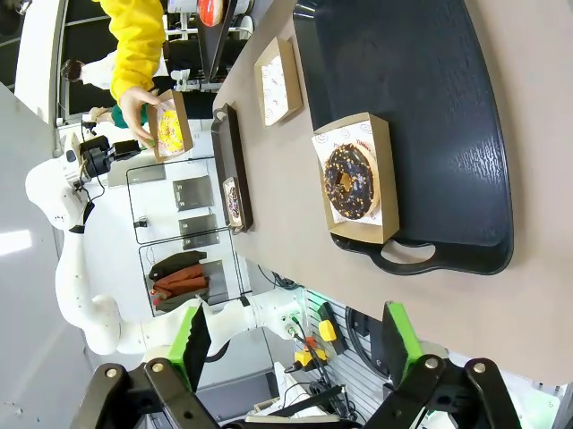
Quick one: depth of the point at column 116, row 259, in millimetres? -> 3945 millimetres
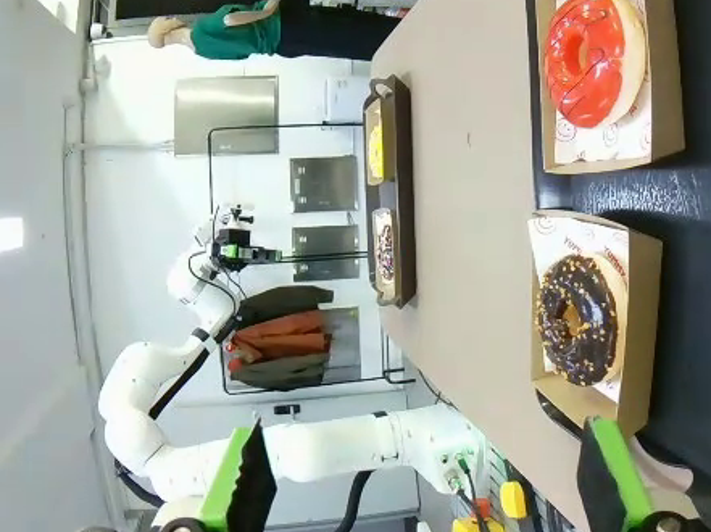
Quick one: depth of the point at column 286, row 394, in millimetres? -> 4516 millimetres
